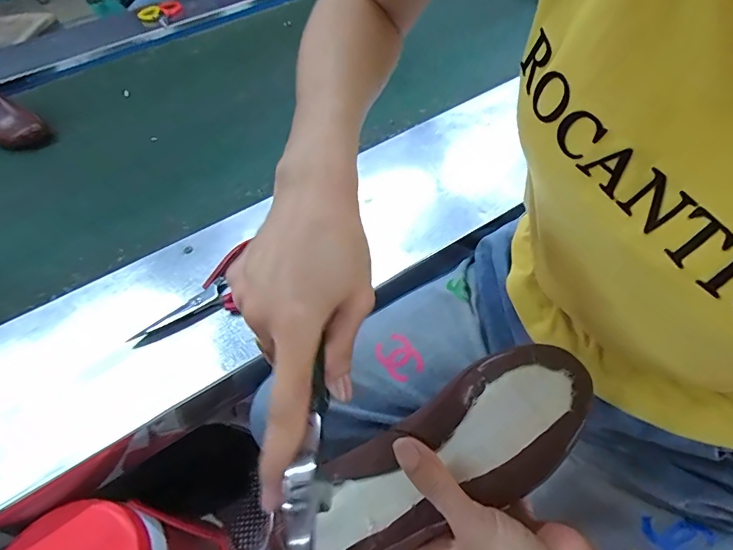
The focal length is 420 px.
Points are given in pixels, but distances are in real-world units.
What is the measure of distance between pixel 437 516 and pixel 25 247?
78.9 centimetres

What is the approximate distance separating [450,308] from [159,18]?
1.078 meters

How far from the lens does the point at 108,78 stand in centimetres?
95.1

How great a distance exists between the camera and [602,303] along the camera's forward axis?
276mm

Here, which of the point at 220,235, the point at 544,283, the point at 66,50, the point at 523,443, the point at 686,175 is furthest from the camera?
the point at 66,50

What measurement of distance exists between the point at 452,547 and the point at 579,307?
19.3 centimetres

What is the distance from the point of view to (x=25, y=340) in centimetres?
52.7

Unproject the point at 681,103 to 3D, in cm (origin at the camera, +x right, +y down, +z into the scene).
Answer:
(13.0, -7.0, 15.8)

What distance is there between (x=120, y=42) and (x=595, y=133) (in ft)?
3.965

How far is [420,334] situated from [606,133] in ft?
1.065

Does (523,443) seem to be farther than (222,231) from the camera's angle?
No

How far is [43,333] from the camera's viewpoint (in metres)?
0.527

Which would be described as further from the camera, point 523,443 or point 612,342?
point 612,342

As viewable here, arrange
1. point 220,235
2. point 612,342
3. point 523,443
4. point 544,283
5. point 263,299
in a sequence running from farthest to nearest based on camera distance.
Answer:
1. point 220,235
2. point 544,283
3. point 612,342
4. point 523,443
5. point 263,299

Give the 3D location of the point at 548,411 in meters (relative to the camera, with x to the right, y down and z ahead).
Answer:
(0.124, 0.091, 0.279)

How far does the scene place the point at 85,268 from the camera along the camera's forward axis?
2.112 ft

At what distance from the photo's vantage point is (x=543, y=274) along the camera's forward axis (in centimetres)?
35.5

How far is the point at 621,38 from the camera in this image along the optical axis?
159 mm

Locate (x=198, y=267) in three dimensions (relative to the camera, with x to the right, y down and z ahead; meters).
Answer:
(-0.217, -0.011, 0.568)

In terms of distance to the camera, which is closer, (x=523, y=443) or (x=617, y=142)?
(x=617, y=142)

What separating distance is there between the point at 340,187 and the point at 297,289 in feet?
0.212

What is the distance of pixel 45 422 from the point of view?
0.468 m

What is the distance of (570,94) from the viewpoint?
18.1 centimetres
